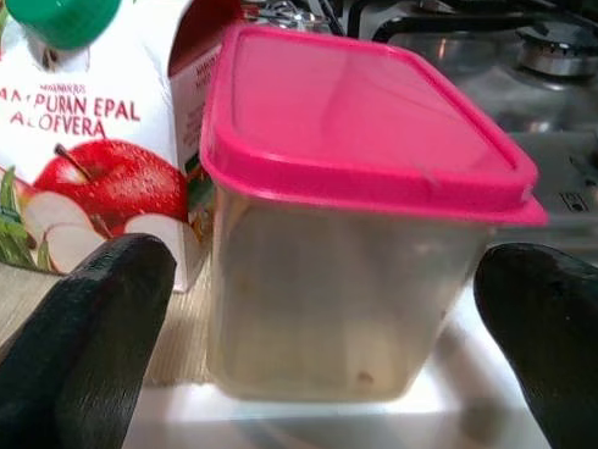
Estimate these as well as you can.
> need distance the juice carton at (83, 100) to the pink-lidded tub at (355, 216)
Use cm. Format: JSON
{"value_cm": 8.1}
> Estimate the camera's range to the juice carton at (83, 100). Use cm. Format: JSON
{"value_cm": 12.8}
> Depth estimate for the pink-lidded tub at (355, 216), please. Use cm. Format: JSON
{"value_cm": 9.8}
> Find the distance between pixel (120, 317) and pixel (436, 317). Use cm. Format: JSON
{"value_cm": 7.5}
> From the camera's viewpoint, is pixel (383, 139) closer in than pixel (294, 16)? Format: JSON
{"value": true}
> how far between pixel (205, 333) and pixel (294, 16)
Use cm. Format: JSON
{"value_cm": 34.3}
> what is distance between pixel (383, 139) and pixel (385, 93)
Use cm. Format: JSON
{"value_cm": 3.8}
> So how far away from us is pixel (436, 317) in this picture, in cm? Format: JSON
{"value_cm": 11.9}
